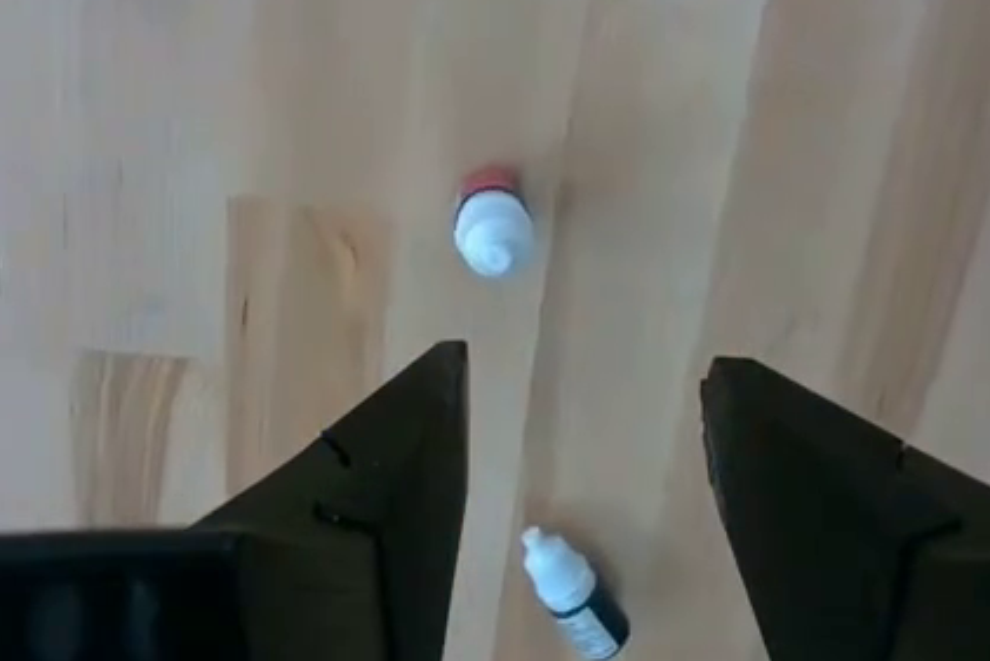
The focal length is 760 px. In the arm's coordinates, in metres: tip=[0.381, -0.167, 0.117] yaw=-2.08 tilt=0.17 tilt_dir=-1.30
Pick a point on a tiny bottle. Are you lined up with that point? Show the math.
Tiny bottle: pixel (497, 229)
Spot straight below the gripper: (537, 266)
Error right in the image ≈ -0.010 m
Error up in the image ≈ 0.009 m
Image right, in the arm's axes = (cos(yaw), sin(yaw)) = (cos(-2.08), sin(-2.08)) = (-0.487, -0.873)
Image up, in the arm's axes = (-sin(yaw), cos(yaw)) = (0.873, -0.487)
Move = error right × image right + error up × image up = -0.010 × (-0.487, -0.873) + 0.009 × (0.873, -0.487) = (0.013, 0.004) m
Goal = tip + move = (0.381, -0.167) + (0.013, 0.004) = (0.394, -0.163) m
Length of the move = √(0.013² + 0.004²) = 0.014 m
Lined up (within 0.02 m)? 0.014 < 0.02, so yes
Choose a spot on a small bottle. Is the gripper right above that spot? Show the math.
Small bottle: pixel (579, 603)
Spot straight below the gripper: (537, 266)
Error right in the image ≈ 0.016 m
Error up in the image ≈ -0.113 m
Image right, in the arm's axes = (cos(yaw), sin(yaw)) = (cos(-2.08), sin(-2.08)) = (-0.487, -0.873)
Image up, in the arm's axes = (-sin(yaw), cos(yaw)) = (0.873, -0.487)
Move = error right × image right + error up × image up = 0.016 × (-0.487, -0.873) + (-0.113) × (0.873, -0.487) = (-0.106, 0.041) m
Goal = tip + move = (0.381, -0.167) + (-0.106, 0.041) = (0.275, -0.126) m
Length of the move = √((-0.106)² + 0.041²) = 0.114 m
Lined up (within 0.02 m)? 0.114 ≥ 0.02, so no
